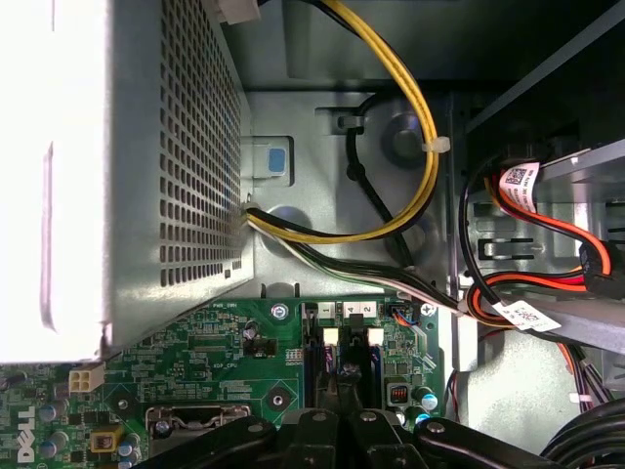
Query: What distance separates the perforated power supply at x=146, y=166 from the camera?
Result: 2.5 inches.
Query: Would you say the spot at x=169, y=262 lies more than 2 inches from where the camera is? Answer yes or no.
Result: Yes.
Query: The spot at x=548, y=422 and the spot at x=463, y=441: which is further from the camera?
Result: The spot at x=548, y=422.
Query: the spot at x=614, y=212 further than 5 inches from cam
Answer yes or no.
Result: Yes.
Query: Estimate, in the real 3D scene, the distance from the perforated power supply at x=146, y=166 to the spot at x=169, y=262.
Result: 0.8 inches.
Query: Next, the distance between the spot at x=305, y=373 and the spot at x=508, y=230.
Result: 5.0 inches.
